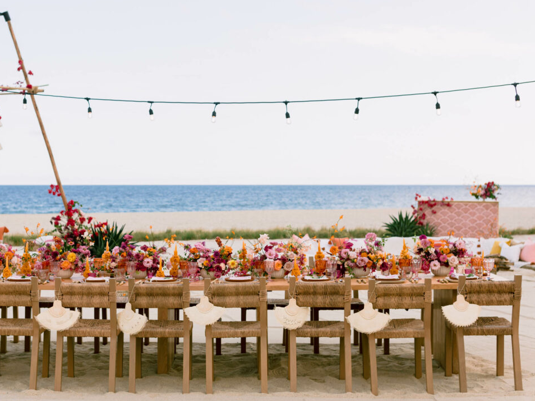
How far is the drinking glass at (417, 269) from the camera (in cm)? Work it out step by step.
Endpoints: (418, 256), (414, 281)
True span ≈ 20.4 cm
Span in pixels = √((418 - 414)² + (281 - 256)²) = 25 px
Focal length ≈ 610 px
Depth = focal length · true span / span in pixels = 610 · 20.4 / 25 = 497.8 cm
